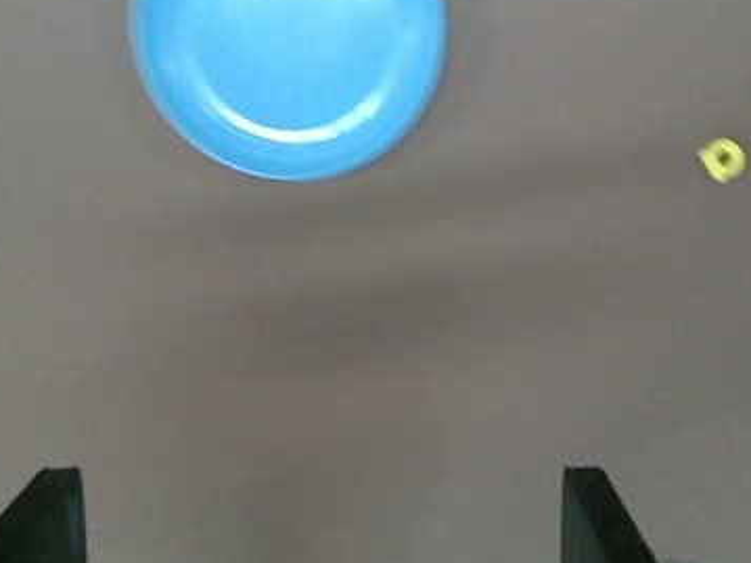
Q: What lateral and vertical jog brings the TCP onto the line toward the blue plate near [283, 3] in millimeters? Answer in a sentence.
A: That's 52 millimetres left and 145 millimetres up.
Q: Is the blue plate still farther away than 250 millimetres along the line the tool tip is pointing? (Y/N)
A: Y
